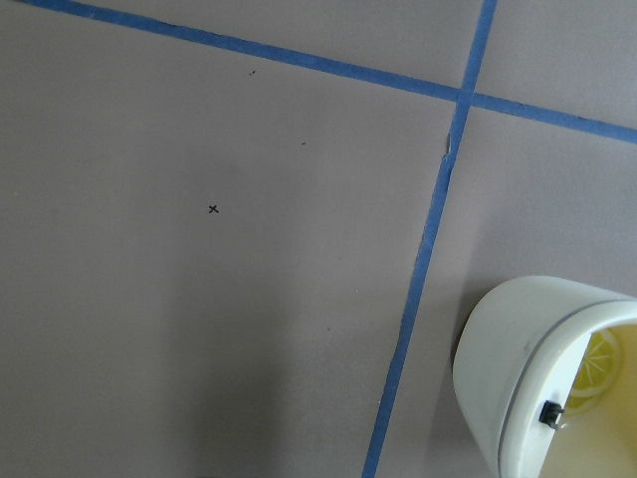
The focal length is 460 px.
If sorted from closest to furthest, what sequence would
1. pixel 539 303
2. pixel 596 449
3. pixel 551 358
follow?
pixel 551 358
pixel 539 303
pixel 596 449

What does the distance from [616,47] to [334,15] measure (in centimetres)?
21.0

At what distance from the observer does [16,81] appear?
35.4cm

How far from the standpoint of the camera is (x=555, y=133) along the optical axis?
0.34 m

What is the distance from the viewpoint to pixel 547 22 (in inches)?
13.37

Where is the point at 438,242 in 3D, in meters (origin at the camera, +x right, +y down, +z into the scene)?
(0.091, 0.004, 0.354)

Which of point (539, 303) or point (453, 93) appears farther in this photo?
point (453, 93)

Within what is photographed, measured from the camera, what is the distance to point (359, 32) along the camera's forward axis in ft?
1.13

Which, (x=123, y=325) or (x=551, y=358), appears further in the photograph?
(x=123, y=325)

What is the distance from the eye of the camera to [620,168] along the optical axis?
0.35 metres

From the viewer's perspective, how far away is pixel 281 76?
1.142 ft

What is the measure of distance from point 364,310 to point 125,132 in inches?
9.06

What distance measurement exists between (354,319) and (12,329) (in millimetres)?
275

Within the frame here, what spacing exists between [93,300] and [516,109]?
14.11 inches

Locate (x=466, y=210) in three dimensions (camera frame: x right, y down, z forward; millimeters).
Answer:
(112, -20, 351)

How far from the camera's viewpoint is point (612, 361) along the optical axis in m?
0.35

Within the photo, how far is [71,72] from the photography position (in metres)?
0.35

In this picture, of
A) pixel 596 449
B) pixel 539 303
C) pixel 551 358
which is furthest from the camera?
pixel 596 449

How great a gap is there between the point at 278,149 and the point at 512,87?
7.14 inches

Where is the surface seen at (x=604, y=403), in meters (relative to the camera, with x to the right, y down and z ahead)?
(0.216, 0.126, 0.348)

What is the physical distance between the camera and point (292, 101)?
34.9 centimetres

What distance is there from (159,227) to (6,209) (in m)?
0.12
